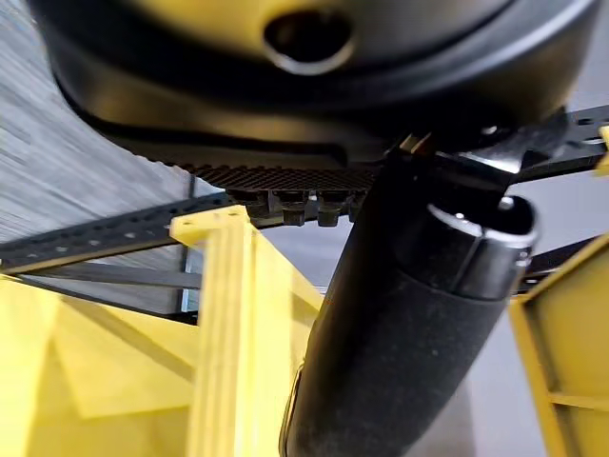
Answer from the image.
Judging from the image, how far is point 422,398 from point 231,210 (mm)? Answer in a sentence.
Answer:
In the real scene, point 422,398 and point 231,210 are separated by 308 mm, point to point.
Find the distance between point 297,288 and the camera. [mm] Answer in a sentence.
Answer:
The range from the camera to point 297,288 is 419 mm.
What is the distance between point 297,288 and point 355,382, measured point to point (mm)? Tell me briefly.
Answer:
Straight-line distance, point 297,288 to point 355,382: 337 mm.
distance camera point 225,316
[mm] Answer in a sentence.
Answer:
From the viewpoint of this photo, point 225,316 is 293 mm away.
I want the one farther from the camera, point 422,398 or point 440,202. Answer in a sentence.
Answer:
As for point 422,398 and point 440,202, the farther away is point 422,398.
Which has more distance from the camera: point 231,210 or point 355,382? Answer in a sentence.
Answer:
Between point 355,382 and point 231,210, the more distant from the lens is point 231,210.
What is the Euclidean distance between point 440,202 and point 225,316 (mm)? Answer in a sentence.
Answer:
The straight-line distance between point 440,202 and point 225,316 is 273 mm.
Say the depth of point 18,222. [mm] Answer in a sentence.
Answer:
Relative to the camera, point 18,222 sits at a depth of 581 mm.
